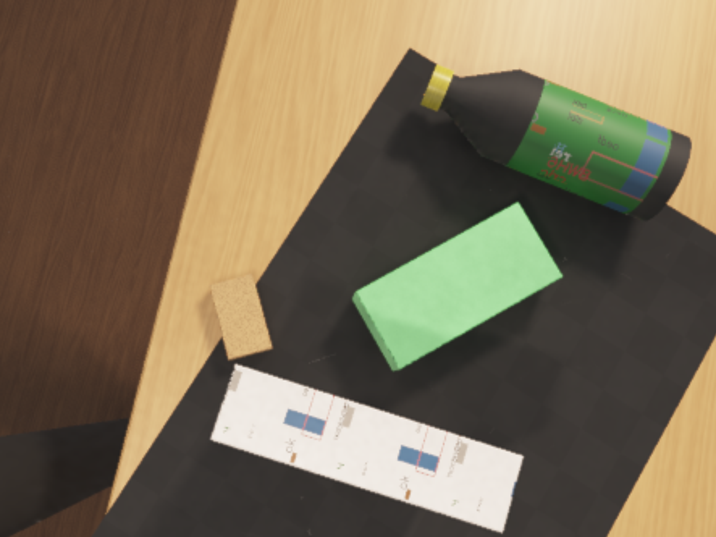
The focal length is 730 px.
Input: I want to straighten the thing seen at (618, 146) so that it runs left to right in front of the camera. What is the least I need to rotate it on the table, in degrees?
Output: 22
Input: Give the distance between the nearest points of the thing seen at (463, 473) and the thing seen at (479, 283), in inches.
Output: 1.3
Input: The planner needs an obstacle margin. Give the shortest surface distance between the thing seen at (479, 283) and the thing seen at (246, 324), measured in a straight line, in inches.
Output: 2.6
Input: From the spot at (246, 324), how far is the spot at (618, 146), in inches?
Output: 11.1
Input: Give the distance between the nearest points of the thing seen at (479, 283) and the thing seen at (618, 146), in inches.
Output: 1.0
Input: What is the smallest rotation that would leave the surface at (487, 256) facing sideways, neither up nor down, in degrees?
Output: 90
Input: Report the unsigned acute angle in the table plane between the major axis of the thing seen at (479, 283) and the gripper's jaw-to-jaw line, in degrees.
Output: 31
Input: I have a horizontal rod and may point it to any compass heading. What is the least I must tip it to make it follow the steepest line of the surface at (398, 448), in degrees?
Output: 0
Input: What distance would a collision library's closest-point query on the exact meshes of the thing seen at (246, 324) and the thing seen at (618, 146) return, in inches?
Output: 6.8
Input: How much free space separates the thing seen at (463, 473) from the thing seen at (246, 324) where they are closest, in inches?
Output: 0.6
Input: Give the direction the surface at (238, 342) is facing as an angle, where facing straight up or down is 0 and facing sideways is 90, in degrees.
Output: 0
